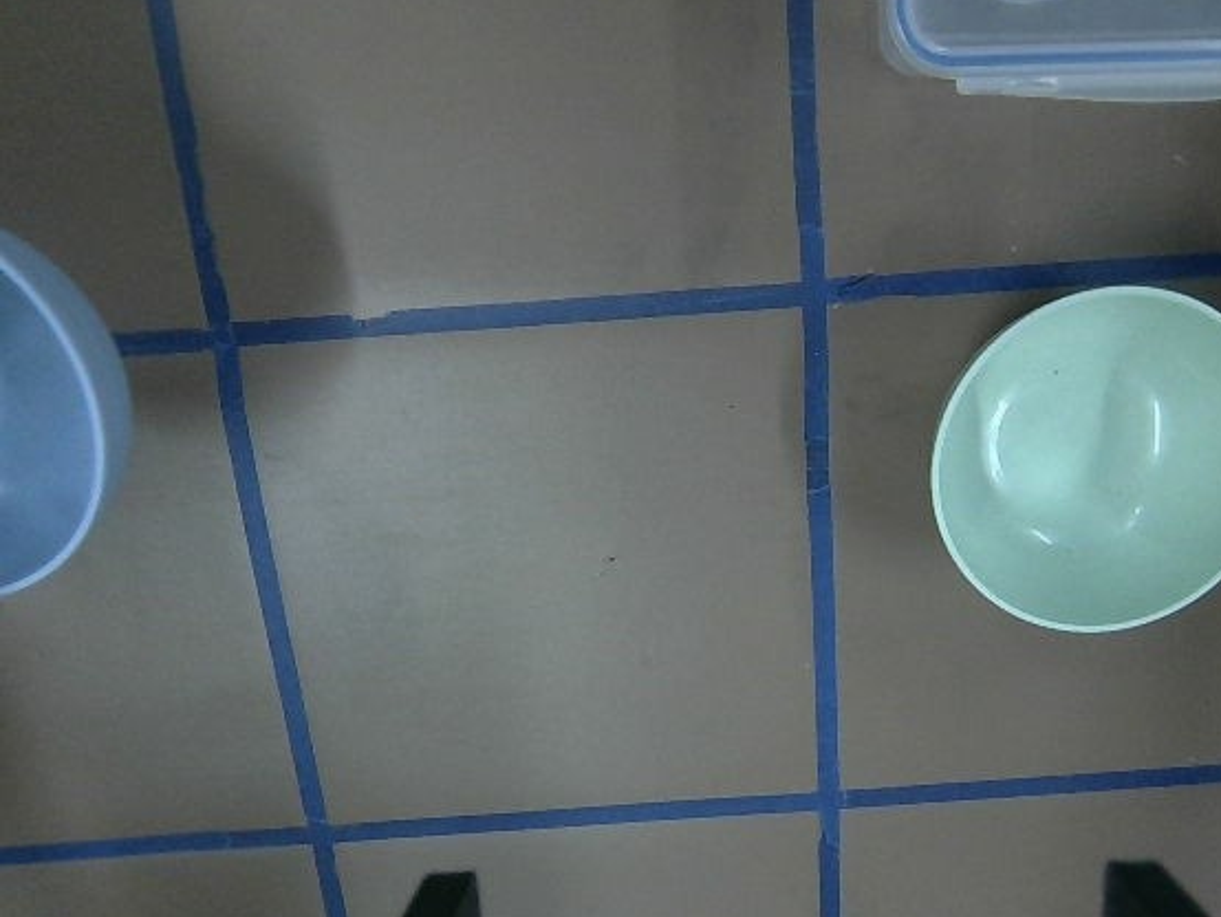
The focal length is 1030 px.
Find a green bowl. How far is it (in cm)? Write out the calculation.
Position in the image: (1109, 455)
Opposite edges: (1028, 317), (1189, 601)
Span in the image = √((1189 − 1028)² + (601 − 317)²) = 326 px
Actual span ≈ 13.0 cm
Depth = focal length × actual span ÷ span in the image = 1030 × 13.0 ÷ 326 = 41.1 cm
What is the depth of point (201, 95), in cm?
39.6
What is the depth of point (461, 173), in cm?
40.6
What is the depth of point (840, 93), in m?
0.40
